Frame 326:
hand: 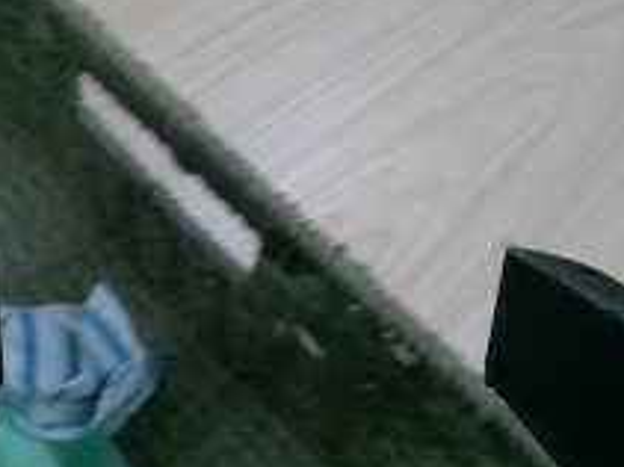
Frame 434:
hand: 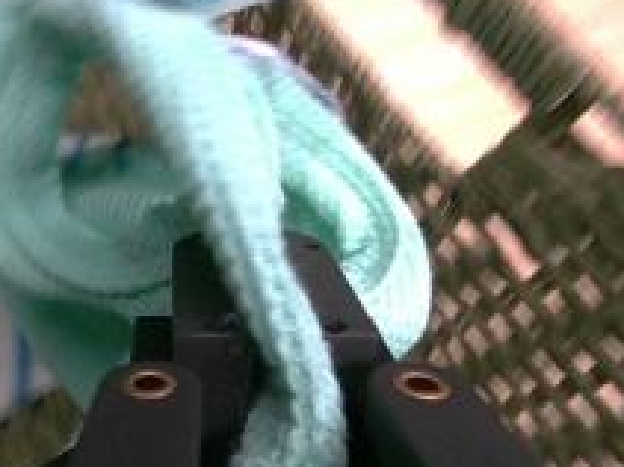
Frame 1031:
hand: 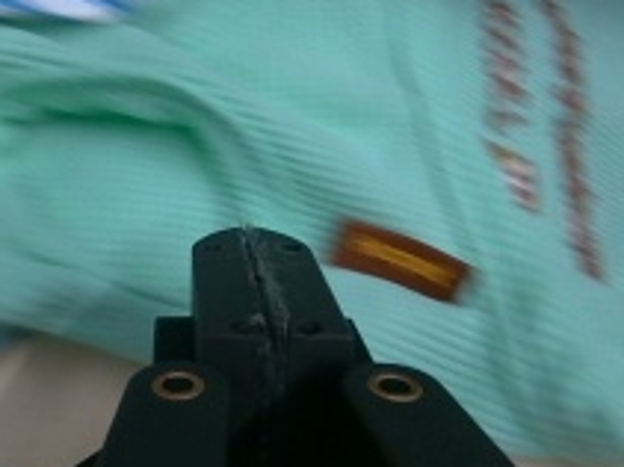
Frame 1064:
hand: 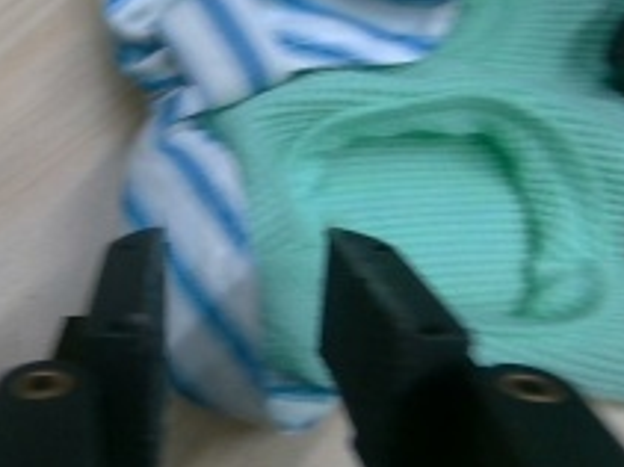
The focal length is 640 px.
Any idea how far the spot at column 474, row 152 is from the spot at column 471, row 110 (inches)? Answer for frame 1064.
It's about 0.4 in.
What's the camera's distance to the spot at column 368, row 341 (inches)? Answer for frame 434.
I'd estimate 3.3 in.
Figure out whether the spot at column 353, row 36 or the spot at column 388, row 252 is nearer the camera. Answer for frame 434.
Going with the spot at column 388, row 252.
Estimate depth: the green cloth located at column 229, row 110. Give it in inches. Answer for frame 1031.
Approximately 5.3 in.
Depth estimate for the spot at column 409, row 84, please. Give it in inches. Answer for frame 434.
That's 11.8 in.
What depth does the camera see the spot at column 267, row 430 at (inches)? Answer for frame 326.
Approximately 9.1 in.
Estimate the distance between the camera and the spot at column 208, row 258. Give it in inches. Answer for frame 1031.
3.6 in.
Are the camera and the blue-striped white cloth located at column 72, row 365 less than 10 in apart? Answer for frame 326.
Yes
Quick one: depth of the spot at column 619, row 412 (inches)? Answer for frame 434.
Its depth is about 6.8 in.
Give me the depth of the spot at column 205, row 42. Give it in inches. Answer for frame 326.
It's roughly 12.7 in from the lens.
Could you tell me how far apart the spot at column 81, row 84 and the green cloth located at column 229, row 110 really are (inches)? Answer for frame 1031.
Somewhere around 1.2 in.
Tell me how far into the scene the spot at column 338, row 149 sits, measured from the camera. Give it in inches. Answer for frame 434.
Its depth is about 5.1 in.
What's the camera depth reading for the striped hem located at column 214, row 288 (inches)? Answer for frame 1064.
It's 4.3 in away.
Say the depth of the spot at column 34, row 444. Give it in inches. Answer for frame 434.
About 6.5 in from the camera.
